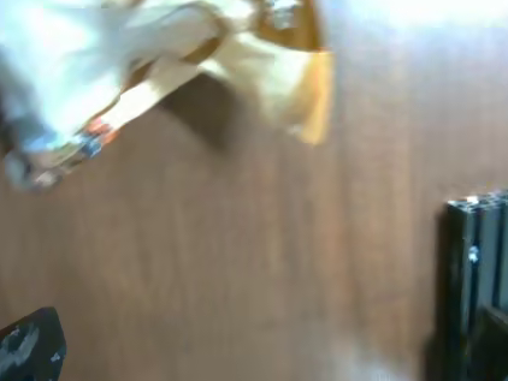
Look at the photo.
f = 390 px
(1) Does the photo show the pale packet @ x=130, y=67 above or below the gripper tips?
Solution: The pale packet @ x=130, y=67 appears above the gripper tips in the photo.
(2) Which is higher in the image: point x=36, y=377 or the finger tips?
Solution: In the image, the finger tips appear higher than point x=36, y=377.
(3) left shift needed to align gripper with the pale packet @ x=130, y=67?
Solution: yes
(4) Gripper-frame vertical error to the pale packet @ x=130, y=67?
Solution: It's 4.5 cm up in the gripper's frame.
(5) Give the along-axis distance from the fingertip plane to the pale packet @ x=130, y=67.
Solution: Around 12.2 cm to go.
